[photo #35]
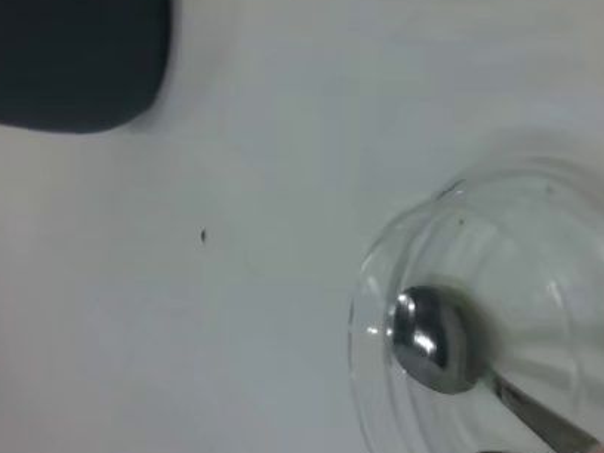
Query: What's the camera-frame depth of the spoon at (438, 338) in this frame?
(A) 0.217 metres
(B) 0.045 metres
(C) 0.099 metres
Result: A
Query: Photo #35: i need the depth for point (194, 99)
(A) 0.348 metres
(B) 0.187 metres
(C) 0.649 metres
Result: A
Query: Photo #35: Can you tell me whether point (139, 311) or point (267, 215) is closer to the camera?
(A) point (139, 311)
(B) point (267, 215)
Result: B
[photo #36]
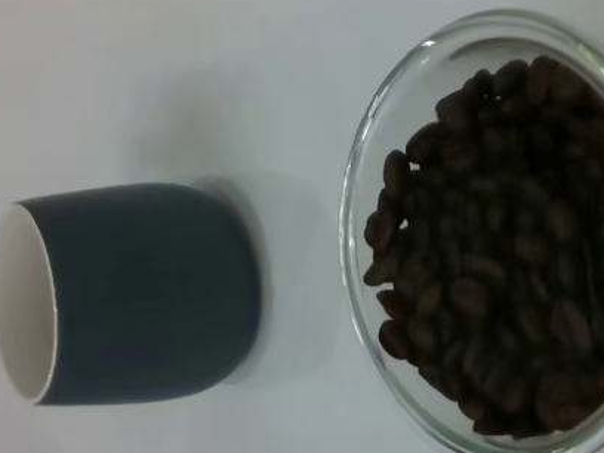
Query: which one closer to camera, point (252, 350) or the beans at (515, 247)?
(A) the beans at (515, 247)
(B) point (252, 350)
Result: A
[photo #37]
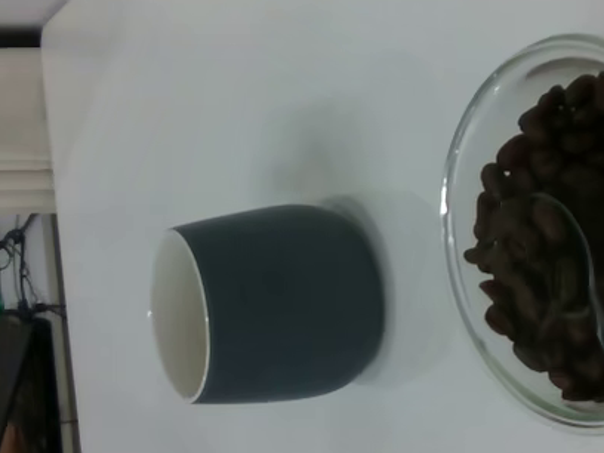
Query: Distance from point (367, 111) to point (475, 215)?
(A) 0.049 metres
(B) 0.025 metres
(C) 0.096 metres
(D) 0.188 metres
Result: D
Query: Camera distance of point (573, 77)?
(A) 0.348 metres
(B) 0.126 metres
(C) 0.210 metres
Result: C
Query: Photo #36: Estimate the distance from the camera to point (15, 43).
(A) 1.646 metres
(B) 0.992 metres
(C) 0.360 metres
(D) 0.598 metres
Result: D
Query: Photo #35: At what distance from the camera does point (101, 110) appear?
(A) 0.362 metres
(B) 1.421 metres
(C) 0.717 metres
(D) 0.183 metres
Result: A
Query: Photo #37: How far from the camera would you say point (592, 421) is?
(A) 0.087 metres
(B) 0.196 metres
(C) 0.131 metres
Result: B
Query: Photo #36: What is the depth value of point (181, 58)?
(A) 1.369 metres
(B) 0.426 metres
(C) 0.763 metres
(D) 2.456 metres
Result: B
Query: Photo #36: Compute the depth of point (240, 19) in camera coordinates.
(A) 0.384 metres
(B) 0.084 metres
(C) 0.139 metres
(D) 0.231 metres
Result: A
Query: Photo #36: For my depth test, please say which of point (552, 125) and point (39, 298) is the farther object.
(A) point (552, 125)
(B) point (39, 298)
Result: B
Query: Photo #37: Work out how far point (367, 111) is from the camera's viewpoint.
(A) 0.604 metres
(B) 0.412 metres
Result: B
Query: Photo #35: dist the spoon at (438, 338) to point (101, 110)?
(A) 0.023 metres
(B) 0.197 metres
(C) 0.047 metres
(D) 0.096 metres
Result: B
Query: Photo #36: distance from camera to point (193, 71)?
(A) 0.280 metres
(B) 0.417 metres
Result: B
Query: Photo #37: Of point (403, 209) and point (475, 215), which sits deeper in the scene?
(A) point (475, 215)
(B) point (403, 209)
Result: B
